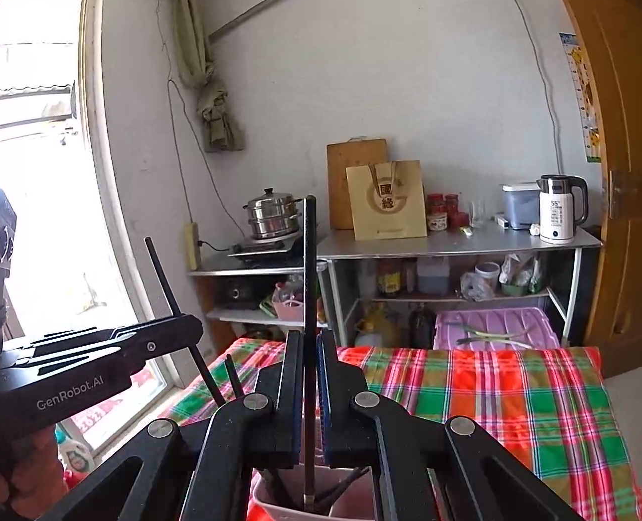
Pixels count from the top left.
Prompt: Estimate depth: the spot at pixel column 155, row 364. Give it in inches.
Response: I'd say 52.9 in.

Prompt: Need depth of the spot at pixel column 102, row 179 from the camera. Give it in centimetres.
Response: Estimated at 106.9 cm.

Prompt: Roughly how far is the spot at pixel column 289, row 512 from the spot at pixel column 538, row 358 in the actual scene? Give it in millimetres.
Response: I'd say 486 mm.

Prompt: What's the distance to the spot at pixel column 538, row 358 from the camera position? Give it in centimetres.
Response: I'd say 43.6 cm.

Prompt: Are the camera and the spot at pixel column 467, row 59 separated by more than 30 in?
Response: yes

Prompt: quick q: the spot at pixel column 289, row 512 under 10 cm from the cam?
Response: no

